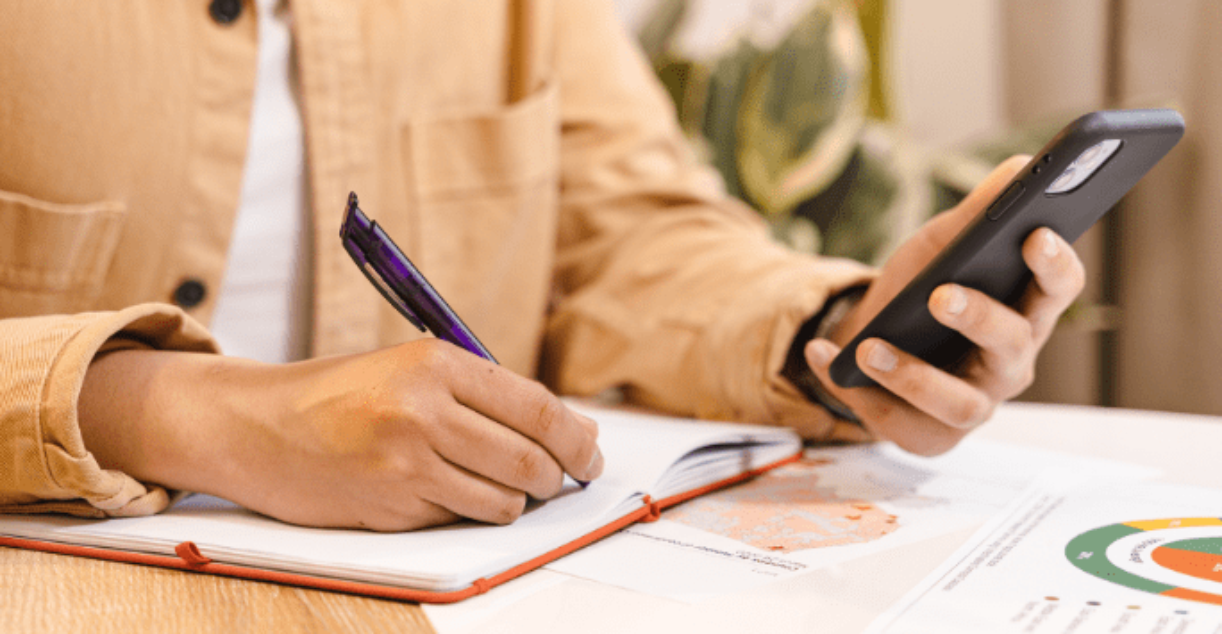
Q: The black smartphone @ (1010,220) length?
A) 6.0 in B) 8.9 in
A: A)
